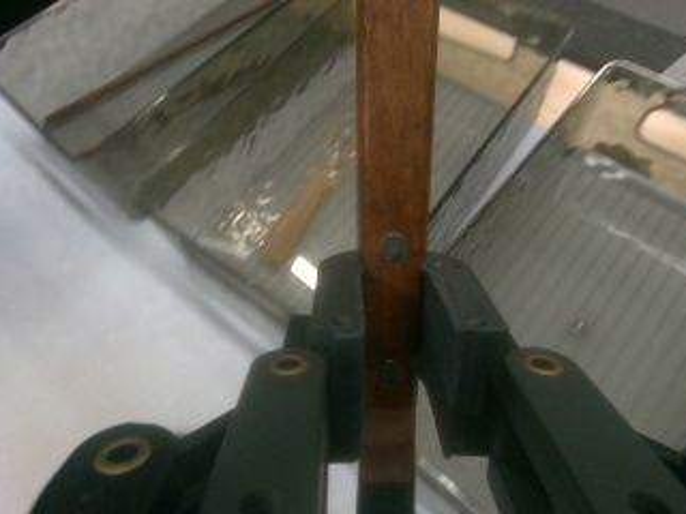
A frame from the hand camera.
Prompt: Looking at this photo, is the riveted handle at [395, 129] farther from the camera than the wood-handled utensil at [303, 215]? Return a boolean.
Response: False

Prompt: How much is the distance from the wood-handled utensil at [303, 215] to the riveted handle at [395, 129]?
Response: 25.9 centimeters.

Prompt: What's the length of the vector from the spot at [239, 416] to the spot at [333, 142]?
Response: 32.9 centimeters.

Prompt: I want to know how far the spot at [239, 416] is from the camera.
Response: 5.9 centimeters.

